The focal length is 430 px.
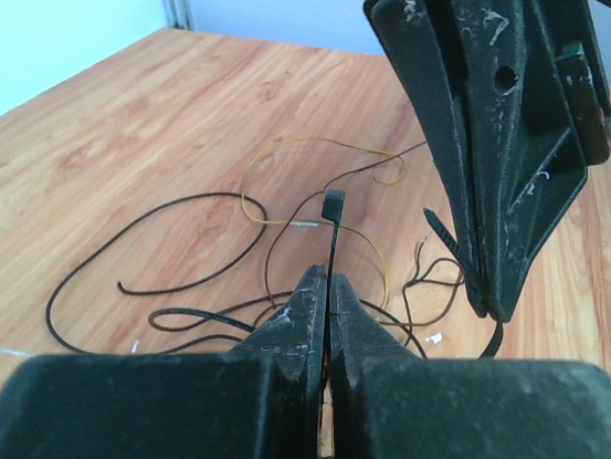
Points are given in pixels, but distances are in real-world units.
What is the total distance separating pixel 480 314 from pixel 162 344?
210 mm

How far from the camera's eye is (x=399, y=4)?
0.15 metres

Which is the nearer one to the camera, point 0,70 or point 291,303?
point 291,303

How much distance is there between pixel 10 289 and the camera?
1.071 feet

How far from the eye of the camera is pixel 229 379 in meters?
0.03

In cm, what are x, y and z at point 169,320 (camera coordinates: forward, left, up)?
(29.9, 9.2, -6.2)

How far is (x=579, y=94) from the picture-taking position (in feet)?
0.51

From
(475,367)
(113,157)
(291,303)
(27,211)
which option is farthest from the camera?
(113,157)

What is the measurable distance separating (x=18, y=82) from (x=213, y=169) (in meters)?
0.33

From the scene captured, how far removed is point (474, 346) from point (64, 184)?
387 millimetres

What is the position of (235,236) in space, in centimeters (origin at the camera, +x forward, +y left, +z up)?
(35.7, 5.7, -0.5)

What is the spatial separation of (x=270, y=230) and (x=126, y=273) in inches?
4.50

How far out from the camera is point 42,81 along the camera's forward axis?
583 mm

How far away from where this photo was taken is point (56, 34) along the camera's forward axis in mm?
588

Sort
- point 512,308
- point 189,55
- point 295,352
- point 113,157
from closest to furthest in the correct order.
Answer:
1. point 295,352
2. point 512,308
3. point 113,157
4. point 189,55

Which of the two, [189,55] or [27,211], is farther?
[189,55]

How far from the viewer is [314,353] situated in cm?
7.9

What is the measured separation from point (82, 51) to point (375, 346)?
699 millimetres

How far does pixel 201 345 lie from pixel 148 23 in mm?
654

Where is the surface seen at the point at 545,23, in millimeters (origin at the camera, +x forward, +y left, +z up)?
(149, -87, 74)

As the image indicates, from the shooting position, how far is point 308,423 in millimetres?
53

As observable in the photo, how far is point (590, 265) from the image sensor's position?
0.32 metres

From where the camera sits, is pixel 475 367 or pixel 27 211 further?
pixel 27 211
